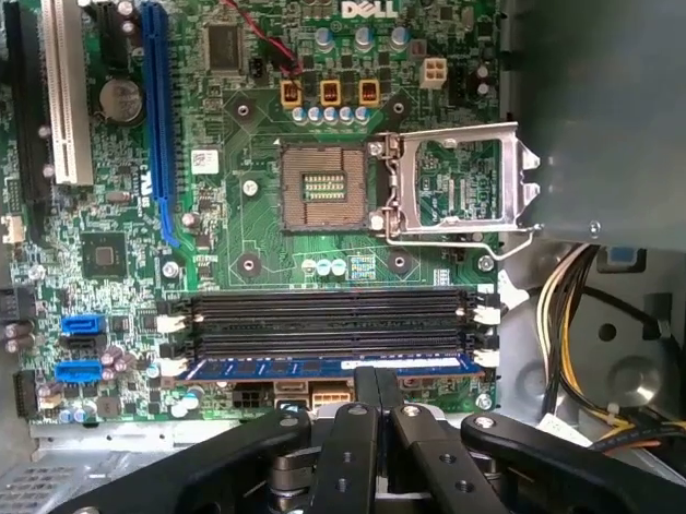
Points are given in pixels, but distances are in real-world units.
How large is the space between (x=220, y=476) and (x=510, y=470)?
2.61 inches

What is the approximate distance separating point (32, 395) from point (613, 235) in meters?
0.269

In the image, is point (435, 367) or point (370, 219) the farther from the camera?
point (370, 219)

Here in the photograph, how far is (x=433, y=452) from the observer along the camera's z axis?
9.2 cm

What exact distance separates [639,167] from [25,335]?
0.876ft

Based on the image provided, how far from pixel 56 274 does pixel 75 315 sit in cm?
2.3

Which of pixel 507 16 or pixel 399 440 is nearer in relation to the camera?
pixel 399 440

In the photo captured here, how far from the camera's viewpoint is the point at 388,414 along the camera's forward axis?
12.1cm

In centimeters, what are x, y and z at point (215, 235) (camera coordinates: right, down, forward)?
(-6.3, -1.1, 21.3)

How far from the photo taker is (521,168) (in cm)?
18.7

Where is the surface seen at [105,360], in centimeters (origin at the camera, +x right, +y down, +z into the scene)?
(-11.5, 5.0, 20.6)

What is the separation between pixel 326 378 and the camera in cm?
18.2

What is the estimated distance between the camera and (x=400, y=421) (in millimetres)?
111

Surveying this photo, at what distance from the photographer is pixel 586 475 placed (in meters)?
0.084

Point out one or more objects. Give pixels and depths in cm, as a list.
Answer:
- green motherboard [246,214]: 21.3 cm
- ram [327,366]: 19.8 cm

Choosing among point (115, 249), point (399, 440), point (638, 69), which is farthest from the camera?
point (115, 249)

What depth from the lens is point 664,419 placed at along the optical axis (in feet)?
0.692

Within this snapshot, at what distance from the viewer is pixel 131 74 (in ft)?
0.664
